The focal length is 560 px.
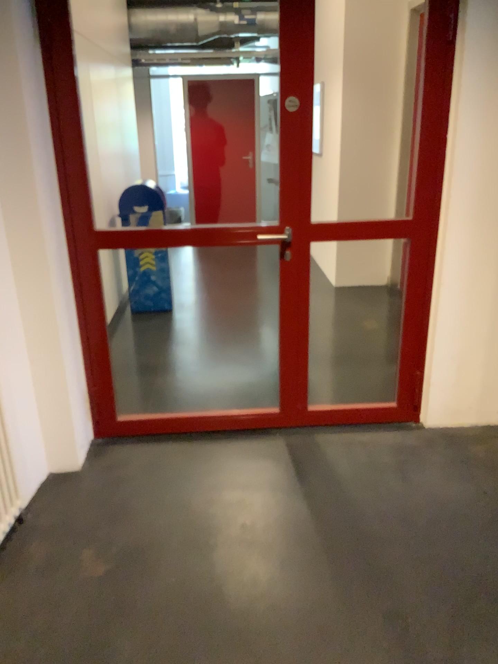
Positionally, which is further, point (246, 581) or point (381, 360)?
point (381, 360)

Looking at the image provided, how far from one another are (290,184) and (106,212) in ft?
7.20

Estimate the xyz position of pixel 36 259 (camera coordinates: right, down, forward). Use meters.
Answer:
(-0.89, -0.27, 2.34)

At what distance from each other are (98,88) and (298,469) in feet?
11.0

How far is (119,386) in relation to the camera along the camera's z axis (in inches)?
137

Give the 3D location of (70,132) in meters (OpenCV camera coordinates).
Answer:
(-0.77, -0.83, 2.41)

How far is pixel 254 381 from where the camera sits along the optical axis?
3.55m

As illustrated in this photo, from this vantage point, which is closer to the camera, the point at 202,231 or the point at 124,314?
the point at 202,231

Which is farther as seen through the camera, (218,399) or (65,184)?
(218,399)

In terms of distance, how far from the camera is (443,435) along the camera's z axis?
2889 millimetres

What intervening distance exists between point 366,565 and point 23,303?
171cm

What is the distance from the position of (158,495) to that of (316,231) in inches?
55.4

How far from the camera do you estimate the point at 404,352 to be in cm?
291

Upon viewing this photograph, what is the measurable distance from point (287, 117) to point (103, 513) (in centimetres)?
189

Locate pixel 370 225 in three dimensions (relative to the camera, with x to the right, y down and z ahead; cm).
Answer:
(58, -47, 266)

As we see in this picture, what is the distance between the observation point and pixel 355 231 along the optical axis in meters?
2.67

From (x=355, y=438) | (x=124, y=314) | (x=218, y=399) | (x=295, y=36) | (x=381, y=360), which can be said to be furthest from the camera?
(x=124, y=314)

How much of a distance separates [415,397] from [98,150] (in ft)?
9.60

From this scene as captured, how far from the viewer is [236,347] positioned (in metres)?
4.06

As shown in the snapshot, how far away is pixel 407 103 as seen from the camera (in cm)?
254

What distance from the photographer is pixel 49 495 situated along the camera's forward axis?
248 centimetres

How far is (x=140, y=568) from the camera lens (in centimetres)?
208

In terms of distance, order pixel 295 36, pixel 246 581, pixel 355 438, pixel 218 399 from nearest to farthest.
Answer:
pixel 246 581 → pixel 295 36 → pixel 355 438 → pixel 218 399
